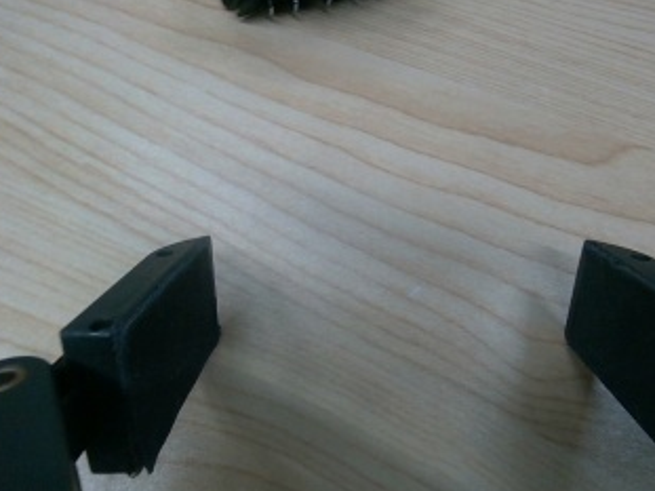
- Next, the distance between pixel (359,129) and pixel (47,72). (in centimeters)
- Close to 10.0 cm.
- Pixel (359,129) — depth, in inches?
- Depth: 5.1 in.
